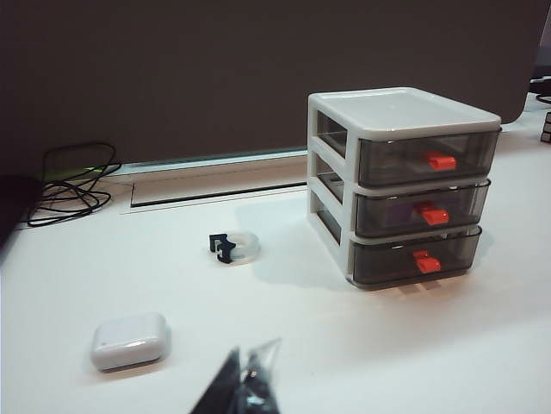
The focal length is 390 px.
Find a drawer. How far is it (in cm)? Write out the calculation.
Pixel: (397, 263)
Edges: (354, 268), (475, 251)
Span in pixels = √((475 - 354)² + (268 - 251)²) = 122 px
True span ≈ 12.0 cm
Depth = focal length × true span / span in pixels = 390 × 12.0 / 122 = 38.4 cm
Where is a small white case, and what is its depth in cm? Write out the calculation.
Pixel: (133, 340)
Edges: (124, 317), (132, 363)
Span in pixels = √((132 - 124)² + (363 - 317)²) = 47 px
True span ≈ 3.6 cm
Depth = focal length × true span / span in pixels = 390 × 3.6 / 47 = 29.9 cm
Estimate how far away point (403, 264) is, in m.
0.368
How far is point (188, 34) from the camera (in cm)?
58.3
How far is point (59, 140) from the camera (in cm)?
61.7
